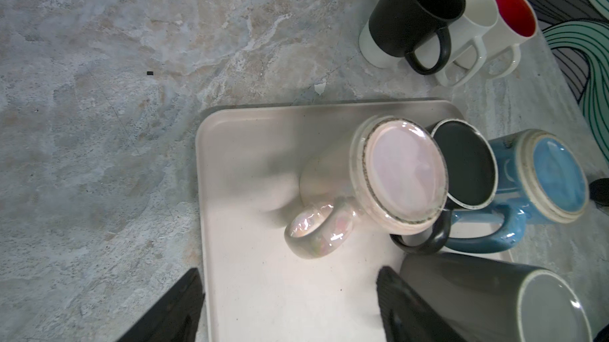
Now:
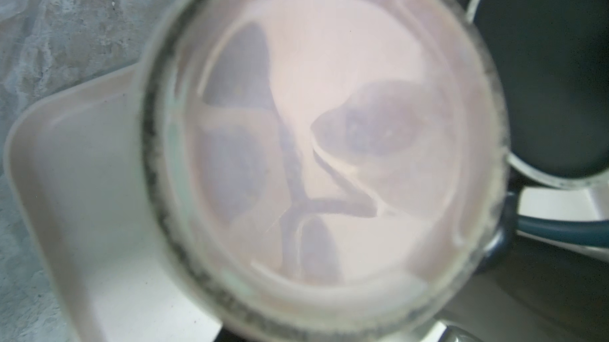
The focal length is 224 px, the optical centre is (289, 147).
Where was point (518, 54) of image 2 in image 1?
[452, 153]
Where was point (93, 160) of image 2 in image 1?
[230, 148]
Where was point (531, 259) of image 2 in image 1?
[460, 264]
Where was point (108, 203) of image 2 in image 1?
[232, 175]
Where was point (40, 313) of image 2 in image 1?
[175, 228]
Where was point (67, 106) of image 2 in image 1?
[226, 116]
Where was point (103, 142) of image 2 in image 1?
[238, 140]
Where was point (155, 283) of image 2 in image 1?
[245, 231]
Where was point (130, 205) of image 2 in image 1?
[243, 179]
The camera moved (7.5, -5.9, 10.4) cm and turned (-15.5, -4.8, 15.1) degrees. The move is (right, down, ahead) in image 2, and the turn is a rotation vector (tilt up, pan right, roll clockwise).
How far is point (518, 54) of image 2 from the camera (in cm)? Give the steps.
Match in image 1: (452, 153)
Lens distortion: small
With the camera's turn undone = (452, 153) rotated by (15.5, 4.8, -15.1) degrees = (480, 38)
Shift in x = 480 - 518 = -38 px
Pixels from centre = 480 - 289 = 191 px
Depth = (focal length * move right - pixels from centre * move ahead) / shift = (224 * 7.5 - 191 * 10.4) / (-38) = (1680 - 1986.4) / (-38) = -306.4 / (-38) = 8.1 cm
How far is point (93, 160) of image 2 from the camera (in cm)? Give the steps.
Match in image 1: (230, 148)
Lens distortion: small
With the camera's turn undone = (230, 148) rotated by (15.5, 4.8, -15.1) degrees = (243, 101)
Shift in x = 243 - 93 = 150 px
Pixels from centre = 243 - 289 = -46 px
Depth = (focal length * move right - pixels from centre * move ahead) / shift = (224 * 7.5 - (-46) * 10.4) / 150 = (1680 - (-478.4)) / 150 = 2158.4 / 150 = 14.4 cm
